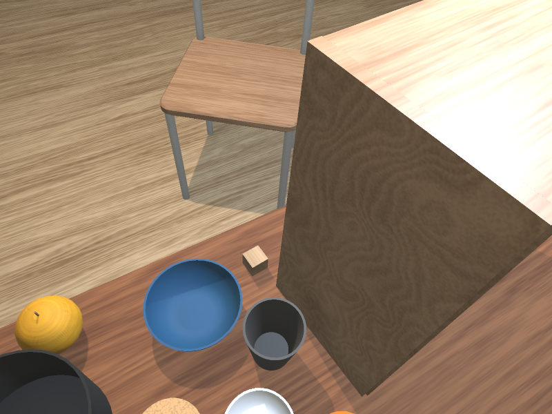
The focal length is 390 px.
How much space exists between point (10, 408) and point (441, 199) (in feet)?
1.83

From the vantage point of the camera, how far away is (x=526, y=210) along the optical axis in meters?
0.20

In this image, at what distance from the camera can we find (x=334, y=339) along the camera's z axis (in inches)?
19.88

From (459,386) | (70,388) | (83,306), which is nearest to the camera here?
(70,388)

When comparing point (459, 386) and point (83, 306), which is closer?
point (459, 386)

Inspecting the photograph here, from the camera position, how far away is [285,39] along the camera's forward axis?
2297 millimetres

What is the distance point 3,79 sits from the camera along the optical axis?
1.93 metres

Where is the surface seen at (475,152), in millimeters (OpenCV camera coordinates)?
(114, -31, 223)

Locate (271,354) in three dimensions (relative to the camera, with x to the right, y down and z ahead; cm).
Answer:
(-0.6, 20.4, 54.2)

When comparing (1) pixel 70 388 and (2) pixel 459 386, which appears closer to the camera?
(1) pixel 70 388

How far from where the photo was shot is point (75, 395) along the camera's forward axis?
498mm

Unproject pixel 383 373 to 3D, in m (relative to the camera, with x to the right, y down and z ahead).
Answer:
(0.119, 0.184, 0.433)

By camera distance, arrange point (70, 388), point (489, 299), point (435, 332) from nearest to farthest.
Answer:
point (435, 332)
point (70, 388)
point (489, 299)

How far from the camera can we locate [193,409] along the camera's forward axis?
1.627 feet

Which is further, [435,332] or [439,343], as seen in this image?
[439,343]

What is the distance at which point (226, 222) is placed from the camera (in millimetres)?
1500

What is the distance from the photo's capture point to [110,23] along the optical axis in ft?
7.52

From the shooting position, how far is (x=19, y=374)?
1.570 ft

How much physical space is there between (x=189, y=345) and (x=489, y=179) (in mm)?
444

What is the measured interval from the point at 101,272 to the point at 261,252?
950mm

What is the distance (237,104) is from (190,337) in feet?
2.73

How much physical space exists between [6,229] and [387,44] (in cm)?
157.3

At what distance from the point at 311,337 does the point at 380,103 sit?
1.321 ft
